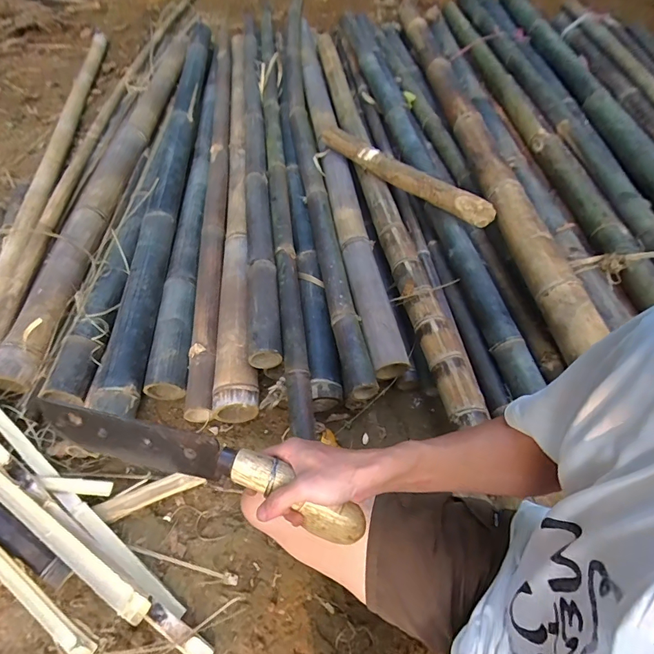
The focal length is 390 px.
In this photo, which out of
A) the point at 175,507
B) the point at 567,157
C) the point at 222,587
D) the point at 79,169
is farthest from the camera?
the point at 79,169

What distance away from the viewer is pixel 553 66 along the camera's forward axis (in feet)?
4.96

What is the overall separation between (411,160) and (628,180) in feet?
2.08

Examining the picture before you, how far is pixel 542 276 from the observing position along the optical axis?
0.89 meters

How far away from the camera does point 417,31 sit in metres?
2.10

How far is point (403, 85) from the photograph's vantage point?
1.78 metres

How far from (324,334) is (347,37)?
1.80 metres

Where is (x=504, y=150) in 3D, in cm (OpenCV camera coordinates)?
(55.0, -54.6, 121.3)

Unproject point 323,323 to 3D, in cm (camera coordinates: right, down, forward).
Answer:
(-0.9, -0.9, 97.0)

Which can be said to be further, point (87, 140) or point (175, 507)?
point (87, 140)

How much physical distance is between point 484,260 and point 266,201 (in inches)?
25.91

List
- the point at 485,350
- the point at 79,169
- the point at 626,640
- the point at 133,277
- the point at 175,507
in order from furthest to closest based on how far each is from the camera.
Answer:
1. the point at 79,169
2. the point at 133,277
3. the point at 485,350
4. the point at 175,507
5. the point at 626,640

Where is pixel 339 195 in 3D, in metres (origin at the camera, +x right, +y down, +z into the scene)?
(0.039, -0.406, 1.207)

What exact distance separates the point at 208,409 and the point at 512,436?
2.131ft

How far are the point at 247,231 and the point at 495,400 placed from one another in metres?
0.78

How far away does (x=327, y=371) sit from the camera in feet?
2.90

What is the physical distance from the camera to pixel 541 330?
0.93 m

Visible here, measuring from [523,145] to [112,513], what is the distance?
4.946ft

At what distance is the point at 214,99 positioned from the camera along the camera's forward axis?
1651mm

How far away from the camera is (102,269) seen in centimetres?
105.4

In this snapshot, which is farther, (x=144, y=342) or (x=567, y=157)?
(x=567, y=157)

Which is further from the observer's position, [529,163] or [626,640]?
[529,163]

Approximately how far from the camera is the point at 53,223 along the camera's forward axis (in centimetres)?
121.9
